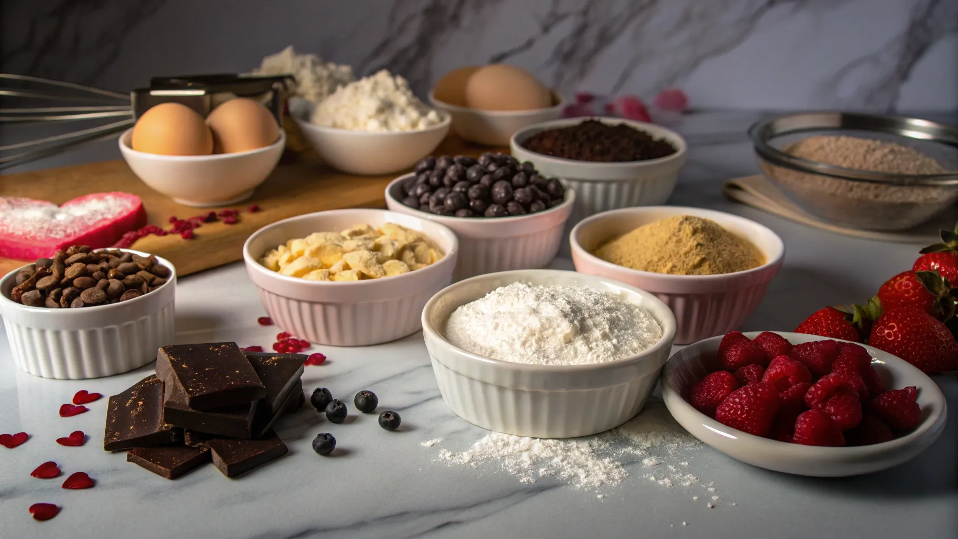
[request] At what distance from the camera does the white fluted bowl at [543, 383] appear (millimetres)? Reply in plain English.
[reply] The white fluted bowl at [543, 383] has a depth from the camera of 568 millimetres.
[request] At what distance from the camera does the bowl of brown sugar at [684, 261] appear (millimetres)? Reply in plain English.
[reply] The bowl of brown sugar at [684, 261] has a depth from the camera of 683 millimetres.
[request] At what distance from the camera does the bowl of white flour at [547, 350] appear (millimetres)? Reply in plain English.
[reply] The bowl of white flour at [547, 350] has a depth from the camera of 582 millimetres.
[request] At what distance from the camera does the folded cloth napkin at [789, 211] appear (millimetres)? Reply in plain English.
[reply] The folded cloth napkin at [789, 211] has a depth from the camera of 890 millimetres.
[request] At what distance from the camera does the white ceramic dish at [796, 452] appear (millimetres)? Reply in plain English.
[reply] The white ceramic dish at [796, 452] has a depth from the camera of 538 millimetres.
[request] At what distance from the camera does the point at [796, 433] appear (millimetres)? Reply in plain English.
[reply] The point at [796, 433] has a depth from the camera of 548 millimetres.
